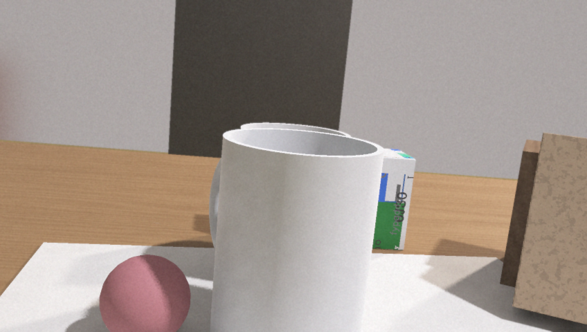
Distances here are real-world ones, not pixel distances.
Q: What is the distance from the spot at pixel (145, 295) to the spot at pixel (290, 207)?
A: around 0.079 metres
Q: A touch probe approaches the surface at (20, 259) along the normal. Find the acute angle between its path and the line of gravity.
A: around 0°
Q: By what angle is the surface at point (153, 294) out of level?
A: around 62°
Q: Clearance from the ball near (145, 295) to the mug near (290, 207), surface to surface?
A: around 0.010 metres
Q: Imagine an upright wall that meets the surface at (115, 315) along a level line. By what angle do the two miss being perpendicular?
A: around 90°
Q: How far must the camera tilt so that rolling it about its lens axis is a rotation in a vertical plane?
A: around 11°
